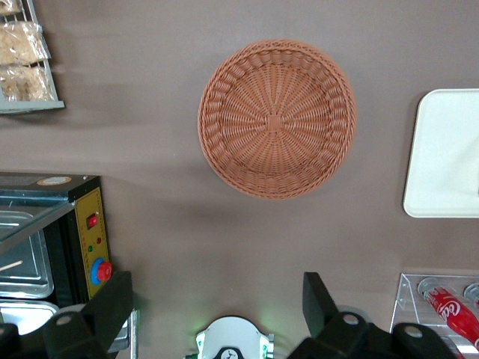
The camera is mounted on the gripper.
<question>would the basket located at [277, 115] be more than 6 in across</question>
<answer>Yes.</answer>
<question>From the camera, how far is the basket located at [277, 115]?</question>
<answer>57 cm from the camera.</answer>
